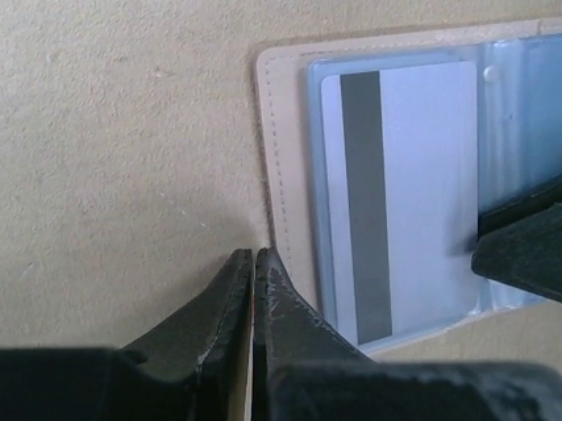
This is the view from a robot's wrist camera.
**What's the distance from my viewpoint to pixel column 13, row 315? Report lengths in millimeters. Leave out the unit.**
139

**Between pixel column 475, row 212 and pixel column 259, row 90, what's closest to the camera?**
pixel column 259, row 90

**Estimate how far from the lens pixel column 13, row 229 is. Report lengths in millimeters. Leave out the unit.**
134

**Is it pixel column 161, row 419 or pixel column 348, row 3 that's farther from the camera?**
pixel column 348, row 3

**how far apart pixel column 161, row 419 and pixel column 125, row 59
Report lengths in millimeters. Leave out the unit.**
108

**What's the depth to pixel column 125, row 59? Report lengths in millimeters. Leave out the unit.**
132

